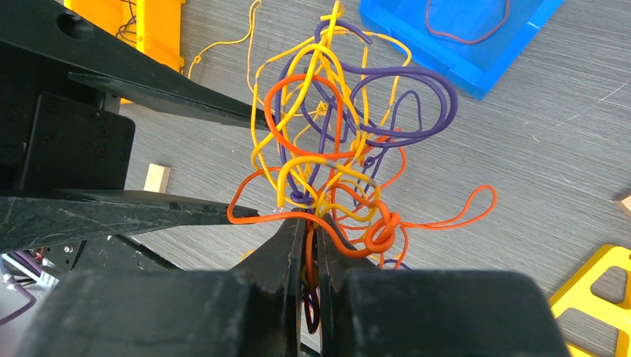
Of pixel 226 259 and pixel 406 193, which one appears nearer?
pixel 406 193

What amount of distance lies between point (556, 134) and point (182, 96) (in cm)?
35.9

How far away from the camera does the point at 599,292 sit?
31.1 centimetres

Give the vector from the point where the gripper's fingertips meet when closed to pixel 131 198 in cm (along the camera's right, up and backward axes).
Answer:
(-6.8, 0.9, 2.7)

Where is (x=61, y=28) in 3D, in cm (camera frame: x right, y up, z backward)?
(-8.4, 4.9, -10.4)

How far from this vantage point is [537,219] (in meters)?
0.327

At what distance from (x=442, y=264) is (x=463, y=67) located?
20.3cm

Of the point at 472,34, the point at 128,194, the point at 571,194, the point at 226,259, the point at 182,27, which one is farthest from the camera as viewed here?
the point at 182,27

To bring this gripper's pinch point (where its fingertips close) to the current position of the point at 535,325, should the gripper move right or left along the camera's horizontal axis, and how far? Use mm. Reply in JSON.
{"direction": "right", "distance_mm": 25}

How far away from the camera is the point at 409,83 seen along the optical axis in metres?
0.364

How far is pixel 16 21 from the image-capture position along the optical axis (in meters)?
0.096

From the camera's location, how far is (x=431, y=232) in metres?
0.353

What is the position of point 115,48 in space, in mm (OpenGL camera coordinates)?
(-71, 46, -112)

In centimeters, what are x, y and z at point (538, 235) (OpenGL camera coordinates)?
(22.6, -5.7, -32.6)

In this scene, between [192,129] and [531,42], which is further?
[192,129]

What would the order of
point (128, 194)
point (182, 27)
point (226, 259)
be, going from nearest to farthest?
point (128, 194) < point (226, 259) < point (182, 27)

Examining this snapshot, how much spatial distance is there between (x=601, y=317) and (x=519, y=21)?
0.302 m

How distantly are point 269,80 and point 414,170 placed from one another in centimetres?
21.0

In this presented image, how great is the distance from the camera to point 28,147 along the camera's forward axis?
0.121 metres

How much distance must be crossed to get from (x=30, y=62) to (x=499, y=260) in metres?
0.389

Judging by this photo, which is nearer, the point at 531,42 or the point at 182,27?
the point at 531,42

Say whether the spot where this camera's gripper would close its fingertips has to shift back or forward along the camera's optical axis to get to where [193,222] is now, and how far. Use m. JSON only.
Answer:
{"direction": "back", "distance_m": 0.018}

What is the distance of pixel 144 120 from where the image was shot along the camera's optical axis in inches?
17.83

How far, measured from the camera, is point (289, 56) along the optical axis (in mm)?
401

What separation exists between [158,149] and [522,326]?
48.2cm

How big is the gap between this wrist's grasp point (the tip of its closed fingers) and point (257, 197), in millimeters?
266

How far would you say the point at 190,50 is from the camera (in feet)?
1.439
